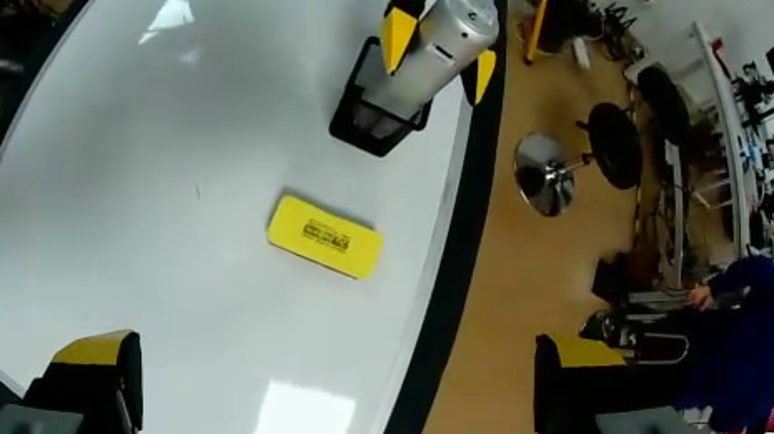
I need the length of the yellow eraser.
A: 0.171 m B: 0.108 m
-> B
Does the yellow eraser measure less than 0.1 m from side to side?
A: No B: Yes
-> B
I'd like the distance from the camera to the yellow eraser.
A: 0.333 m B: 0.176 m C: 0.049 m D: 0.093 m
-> A
